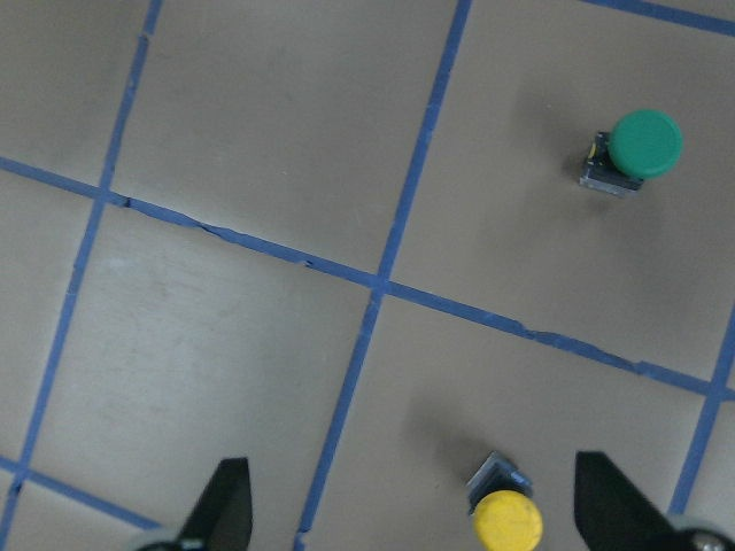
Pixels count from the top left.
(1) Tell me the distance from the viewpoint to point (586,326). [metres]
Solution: 0.371
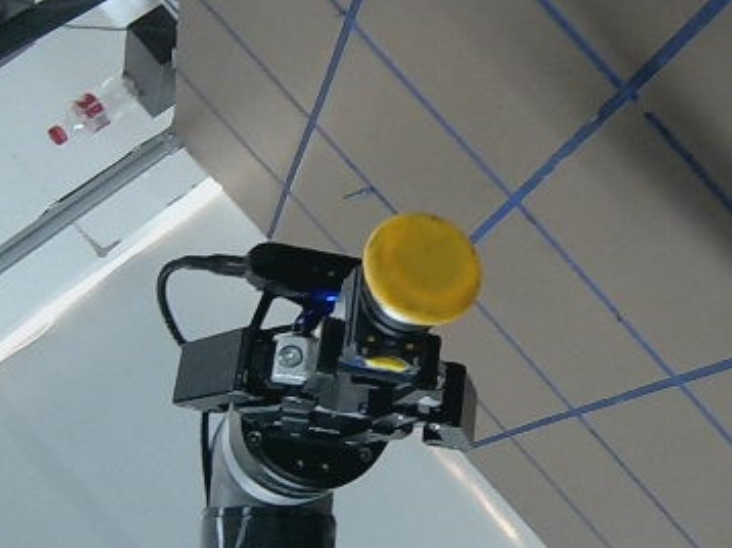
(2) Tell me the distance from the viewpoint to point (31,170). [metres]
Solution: 2.571
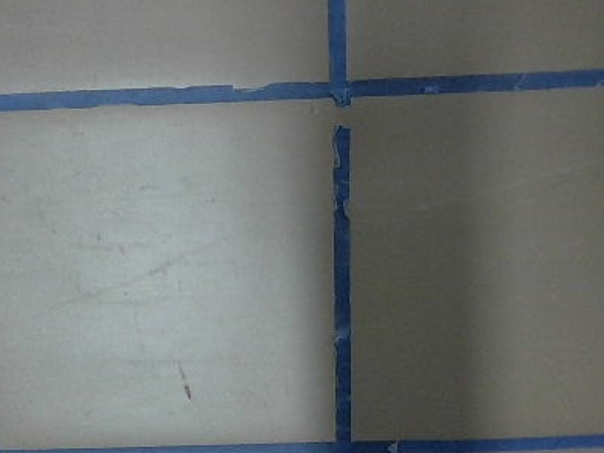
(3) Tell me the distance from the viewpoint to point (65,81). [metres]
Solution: 0.414
